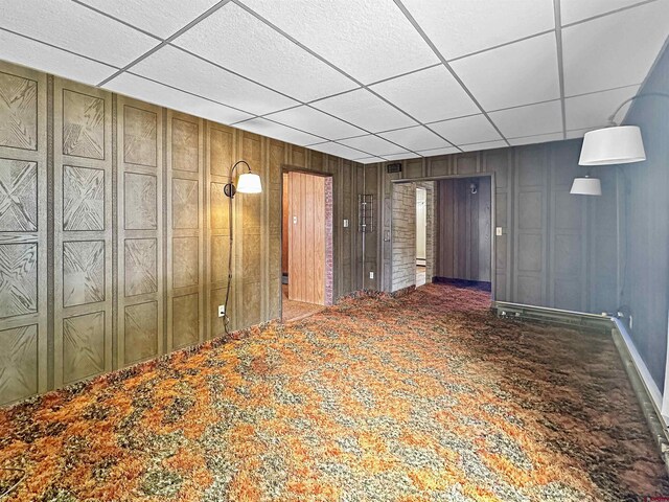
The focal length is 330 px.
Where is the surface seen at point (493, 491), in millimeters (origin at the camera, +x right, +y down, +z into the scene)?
(791, 1191, 1646)

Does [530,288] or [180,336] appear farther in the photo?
[530,288]

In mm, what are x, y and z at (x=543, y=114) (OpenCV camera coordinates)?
(2139, -1399, 3402)

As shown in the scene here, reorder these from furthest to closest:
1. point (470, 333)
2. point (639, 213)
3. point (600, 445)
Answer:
1. point (470, 333)
2. point (639, 213)
3. point (600, 445)

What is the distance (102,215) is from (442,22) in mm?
2956

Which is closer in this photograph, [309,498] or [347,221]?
[309,498]

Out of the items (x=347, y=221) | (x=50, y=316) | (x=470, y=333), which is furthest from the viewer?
(x=347, y=221)

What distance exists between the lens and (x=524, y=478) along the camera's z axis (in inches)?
68.2

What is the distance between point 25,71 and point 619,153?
4324mm

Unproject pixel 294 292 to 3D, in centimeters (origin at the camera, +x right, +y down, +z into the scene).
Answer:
(-74, 76, 607)

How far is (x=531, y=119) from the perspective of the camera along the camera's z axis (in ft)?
11.7

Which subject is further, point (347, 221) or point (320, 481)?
point (347, 221)

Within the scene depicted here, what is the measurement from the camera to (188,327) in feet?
11.6

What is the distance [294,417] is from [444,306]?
3.93 metres

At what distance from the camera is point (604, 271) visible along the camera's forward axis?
14.1ft

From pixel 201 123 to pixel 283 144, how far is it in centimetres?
127

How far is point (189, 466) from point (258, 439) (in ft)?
1.31

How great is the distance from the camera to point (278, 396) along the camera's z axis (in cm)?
256

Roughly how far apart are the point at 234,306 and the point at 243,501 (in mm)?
2620

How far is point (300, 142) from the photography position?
461 cm

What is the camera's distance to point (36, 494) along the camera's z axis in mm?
1634

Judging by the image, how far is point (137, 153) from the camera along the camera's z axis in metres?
3.06

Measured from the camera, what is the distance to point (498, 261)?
5.09 meters
